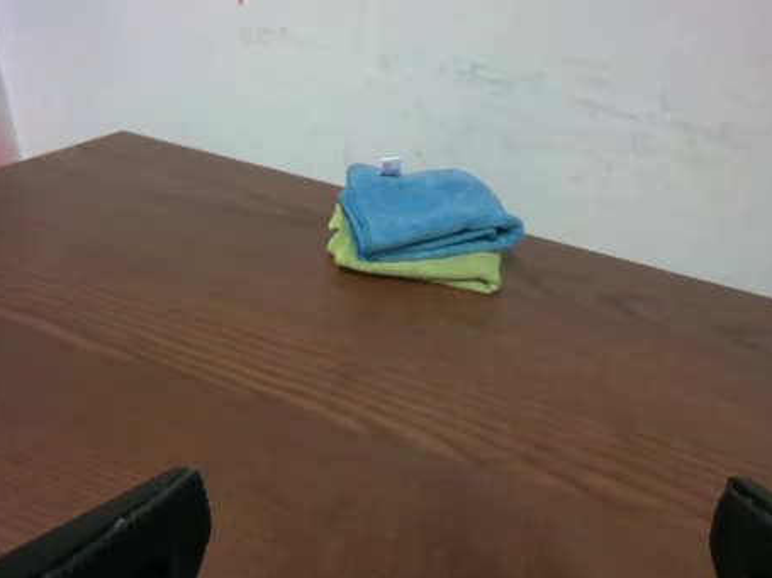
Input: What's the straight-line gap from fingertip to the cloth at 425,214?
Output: That's about 16.1 in.
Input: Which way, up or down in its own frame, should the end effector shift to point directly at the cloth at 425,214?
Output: The gripper should go down.
